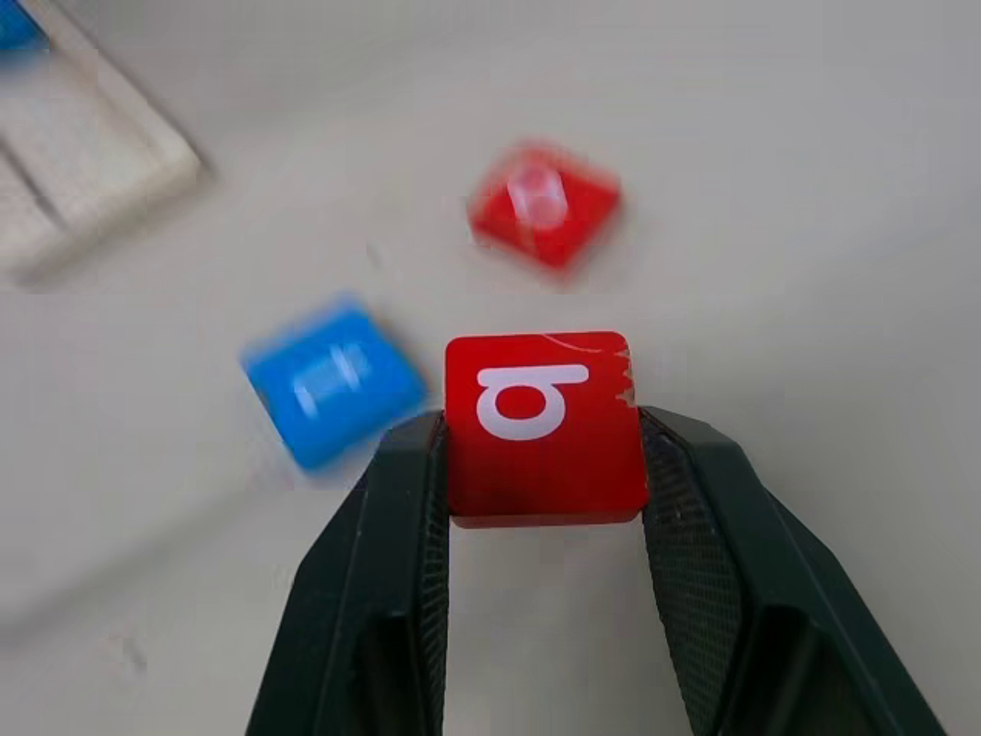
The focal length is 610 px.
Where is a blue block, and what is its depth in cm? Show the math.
Position in the image: (331, 382)
Opposite edges: (271, 418), (392, 345)
Size in the image = √((392 - 271)² + (418 - 345)²) = 141 px
Physical size ≈ 3.1 cm
Distance from the camera = focal length · physical size / size in the image = 610 · 3.1 / 141 = 13.4 cm
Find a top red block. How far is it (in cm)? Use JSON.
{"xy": [543, 203], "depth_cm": 15.2}
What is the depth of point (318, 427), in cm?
12.8
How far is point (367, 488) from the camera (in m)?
0.074
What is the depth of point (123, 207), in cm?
17.5
